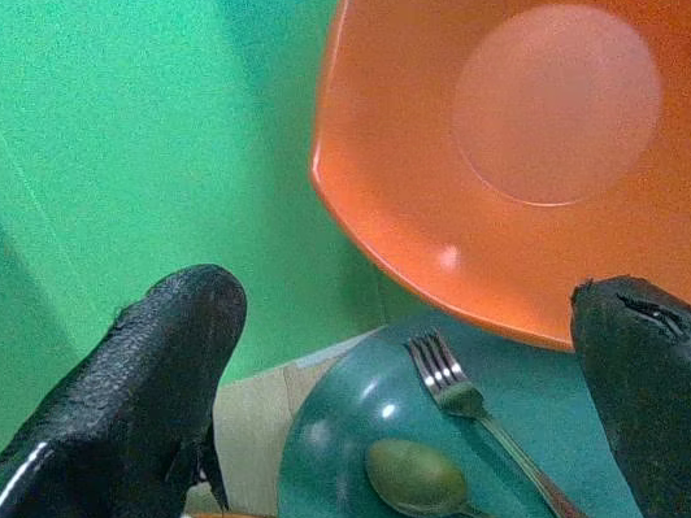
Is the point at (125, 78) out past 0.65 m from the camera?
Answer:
no
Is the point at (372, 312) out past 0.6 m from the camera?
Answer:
no
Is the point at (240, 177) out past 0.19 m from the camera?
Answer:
yes
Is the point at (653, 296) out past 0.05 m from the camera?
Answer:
yes
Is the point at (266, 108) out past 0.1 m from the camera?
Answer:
yes
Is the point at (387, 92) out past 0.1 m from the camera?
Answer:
yes
